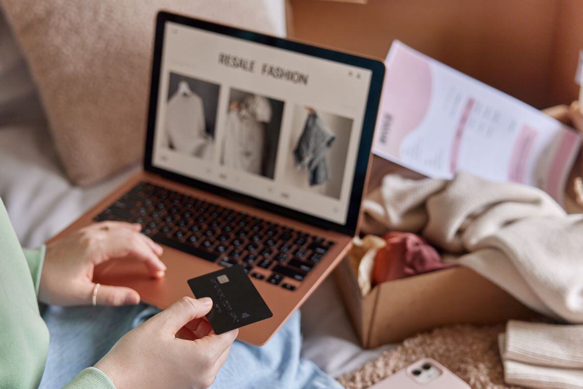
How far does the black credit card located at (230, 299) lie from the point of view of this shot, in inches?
About 38.9 in.
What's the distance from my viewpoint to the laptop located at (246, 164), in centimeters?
About 124.1 cm.
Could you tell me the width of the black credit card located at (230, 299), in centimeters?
About 7.8 cm.
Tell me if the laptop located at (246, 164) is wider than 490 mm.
No.
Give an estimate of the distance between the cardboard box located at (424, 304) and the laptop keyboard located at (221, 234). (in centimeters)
About 24.7 cm.
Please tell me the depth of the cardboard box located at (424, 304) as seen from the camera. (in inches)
About 46.6 in.
